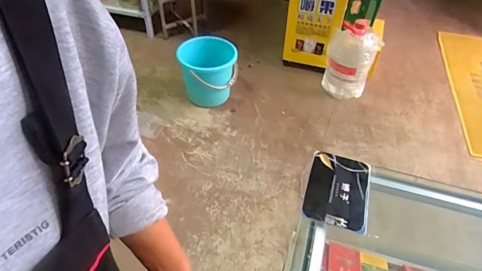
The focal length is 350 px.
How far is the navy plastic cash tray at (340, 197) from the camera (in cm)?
58.7
